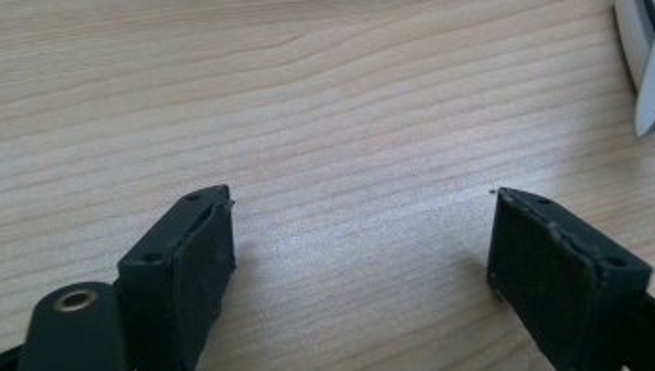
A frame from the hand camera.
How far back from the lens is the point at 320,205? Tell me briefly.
Looks like 11.5 cm.
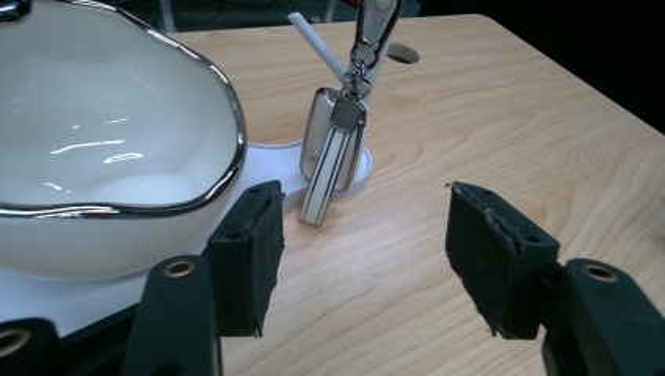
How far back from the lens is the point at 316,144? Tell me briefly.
Looks like 22.6 cm.
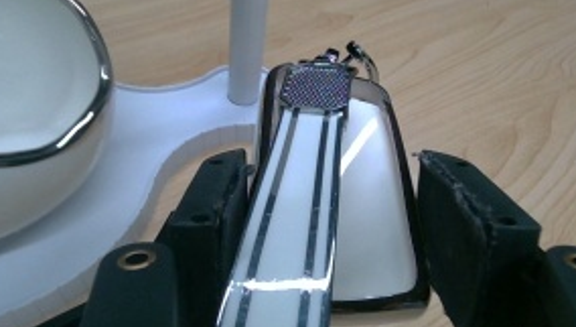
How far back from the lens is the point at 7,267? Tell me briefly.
Looks like 19.6 cm.
